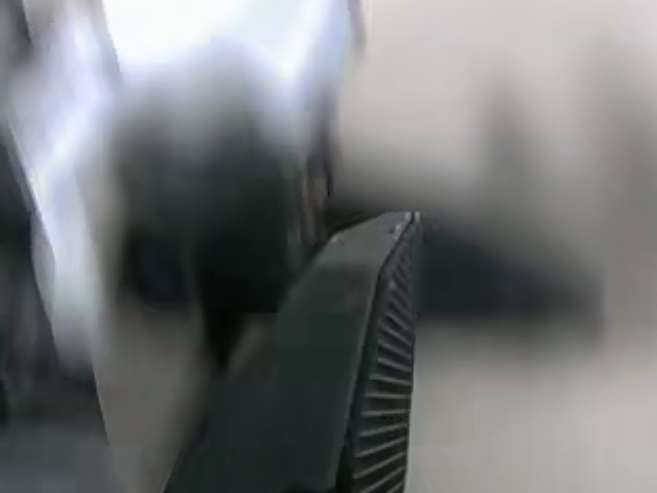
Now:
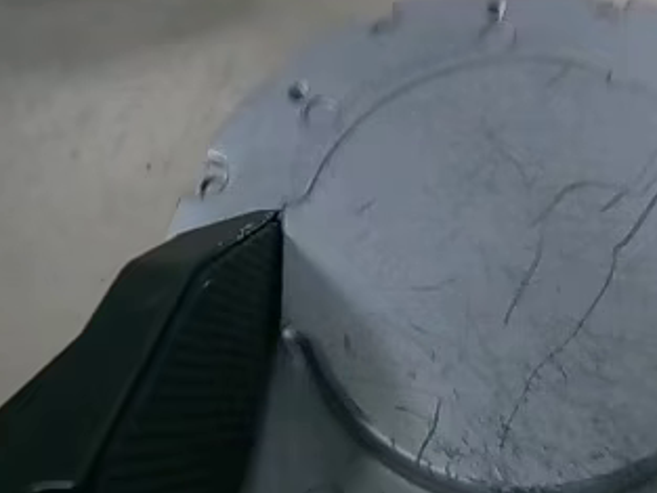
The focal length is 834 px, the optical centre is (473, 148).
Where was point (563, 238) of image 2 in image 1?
out of view
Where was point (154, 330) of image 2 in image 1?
on the gripper
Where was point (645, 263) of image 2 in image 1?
out of view
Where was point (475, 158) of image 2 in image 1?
out of view
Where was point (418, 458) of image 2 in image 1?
out of view
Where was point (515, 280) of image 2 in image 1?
out of view
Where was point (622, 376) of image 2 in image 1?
out of view
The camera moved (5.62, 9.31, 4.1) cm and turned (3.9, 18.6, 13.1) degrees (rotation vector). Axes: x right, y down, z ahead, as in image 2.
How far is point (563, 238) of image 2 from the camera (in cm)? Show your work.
In image 1: out of view, so can't triangulate
Estimated depth: about 9.7 cm
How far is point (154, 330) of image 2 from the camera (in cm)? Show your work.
In image 1: it moves with the camera, so can't triangulate
Estimated depth: about 6.8 cm
